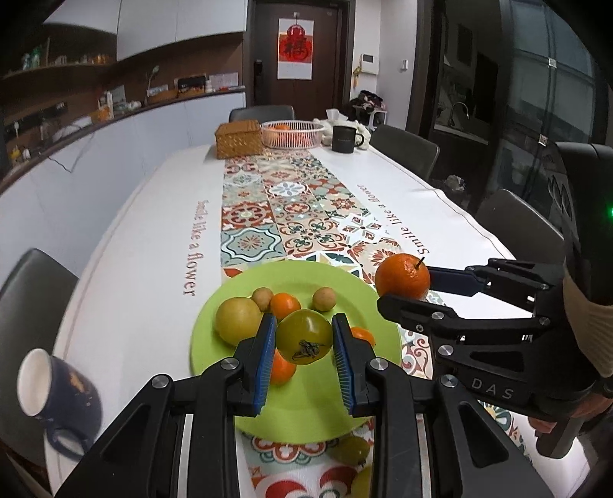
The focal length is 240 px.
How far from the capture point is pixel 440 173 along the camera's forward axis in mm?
1912

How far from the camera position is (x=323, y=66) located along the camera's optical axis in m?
1.67

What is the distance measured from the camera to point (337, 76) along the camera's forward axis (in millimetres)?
1744

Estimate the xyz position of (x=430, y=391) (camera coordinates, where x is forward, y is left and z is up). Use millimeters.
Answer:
(64, -44, -46)

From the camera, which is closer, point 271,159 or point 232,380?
point 232,380

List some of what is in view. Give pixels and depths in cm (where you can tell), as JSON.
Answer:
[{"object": "green tomato", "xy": [304, 337], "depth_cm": 10.7}, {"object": "blue mug", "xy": [58, 398]}, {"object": "yellow-green fruit", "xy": [236, 320], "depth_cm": 20.7}, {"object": "green plate", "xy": [208, 341], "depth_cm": 21.7}]

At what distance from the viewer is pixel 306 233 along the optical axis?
391 mm

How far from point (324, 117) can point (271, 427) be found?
8.092 feet

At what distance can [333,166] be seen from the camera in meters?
0.65

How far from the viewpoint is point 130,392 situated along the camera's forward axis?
173 mm

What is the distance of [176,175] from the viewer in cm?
61.1

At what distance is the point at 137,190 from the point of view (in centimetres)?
54.8

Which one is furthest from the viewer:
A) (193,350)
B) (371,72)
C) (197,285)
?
(371,72)

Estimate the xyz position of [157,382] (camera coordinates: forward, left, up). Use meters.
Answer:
(0.062, 0.050, -0.042)

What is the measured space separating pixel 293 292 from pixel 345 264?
9.6cm

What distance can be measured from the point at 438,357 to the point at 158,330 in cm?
28.4

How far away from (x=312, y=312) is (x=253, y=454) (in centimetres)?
15.4

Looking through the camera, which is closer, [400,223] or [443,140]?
[400,223]
